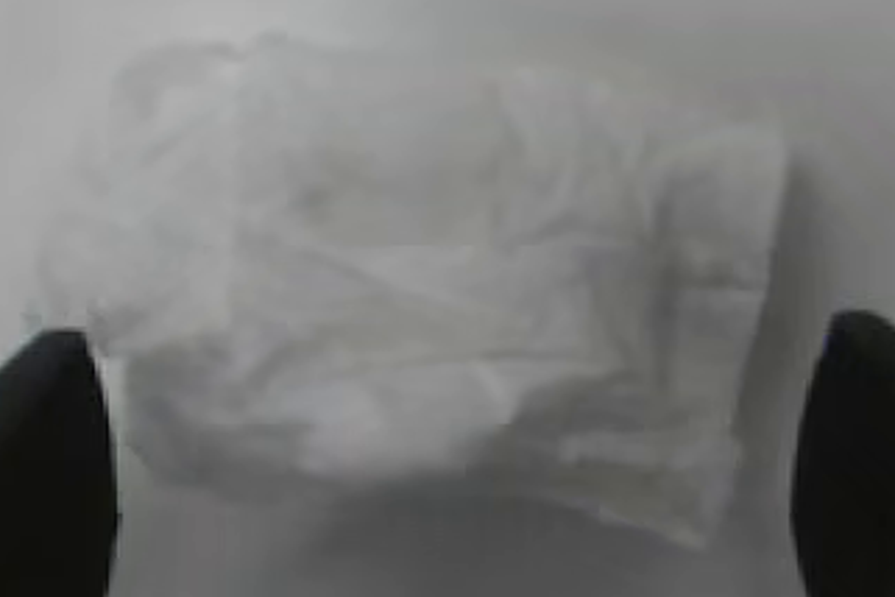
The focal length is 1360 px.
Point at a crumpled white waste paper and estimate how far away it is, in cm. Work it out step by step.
Pixel: (427, 269)
Opposite edges: (52, 231), (757, 325)
Size in pixels = sqrt((757 - 52)^2 + (325 - 231)^2) = 711 px
Real size ≈ 7.2 cm
Depth = focal length * real size / size in pixels = 1360 * 7.2 / 711 = 13.8 cm
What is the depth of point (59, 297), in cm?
14.8
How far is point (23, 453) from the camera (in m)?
0.10
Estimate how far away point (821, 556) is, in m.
0.11
